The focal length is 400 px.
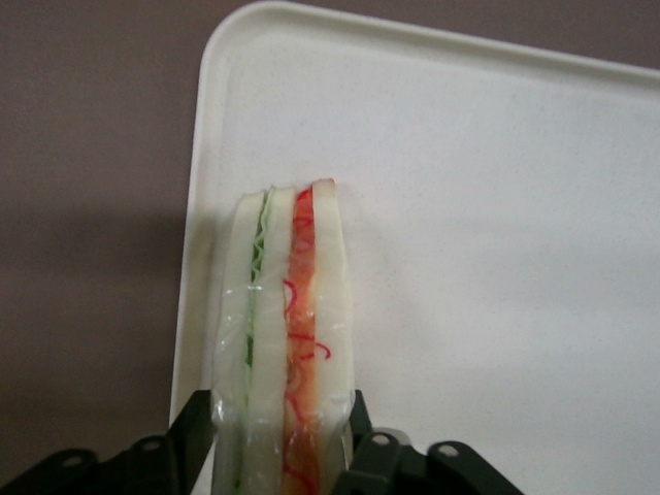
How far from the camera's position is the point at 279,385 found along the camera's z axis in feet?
0.40

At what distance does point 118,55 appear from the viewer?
18.9 centimetres

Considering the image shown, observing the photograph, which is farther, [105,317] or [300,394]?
[105,317]

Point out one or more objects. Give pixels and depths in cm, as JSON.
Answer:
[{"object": "sandwich", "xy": [281, 339], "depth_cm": 12.8}]

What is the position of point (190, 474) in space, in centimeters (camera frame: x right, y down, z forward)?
(-3.9, 6.0, 10.7)

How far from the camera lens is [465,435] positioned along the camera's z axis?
0.23 meters

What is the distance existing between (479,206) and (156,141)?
0.17m

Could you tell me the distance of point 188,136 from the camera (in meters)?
0.20

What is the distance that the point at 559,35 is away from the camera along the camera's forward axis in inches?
7.82

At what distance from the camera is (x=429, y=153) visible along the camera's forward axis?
204mm

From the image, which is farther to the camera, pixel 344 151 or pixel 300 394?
pixel 344 151

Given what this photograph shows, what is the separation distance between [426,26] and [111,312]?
0.22 meters

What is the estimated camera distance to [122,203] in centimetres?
20.0

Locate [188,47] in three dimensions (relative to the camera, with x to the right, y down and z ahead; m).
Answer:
(-0.069, -0.098, 0.191)

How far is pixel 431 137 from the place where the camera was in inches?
7.99

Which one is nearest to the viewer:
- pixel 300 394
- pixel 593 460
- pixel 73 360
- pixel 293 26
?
pixel 300 394

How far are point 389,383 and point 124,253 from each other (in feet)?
0.52

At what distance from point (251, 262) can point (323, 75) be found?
106 mm
